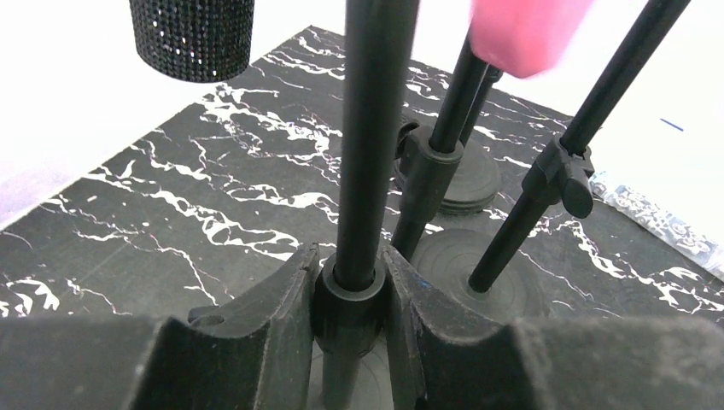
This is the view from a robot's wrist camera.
ok so the spot at pixel 201,43 and the spot at pixel 75,307, which one is further away from the camera in this shot

The spot at pixel 75,307.

Depth estimate for the spot at pixel 106,123, please.

Approximately 320 millimeters.

camera to the spot at pixel 290,99 distance pls

Approximately 427 millimeters.

How far from the camera would you say the spot at pixel 448,272 is?

Approximately 277 millimeters.

How far is the spot at pixel 75,307 away from the spot at pixel 201,43?

Approximately 217 millimeters.

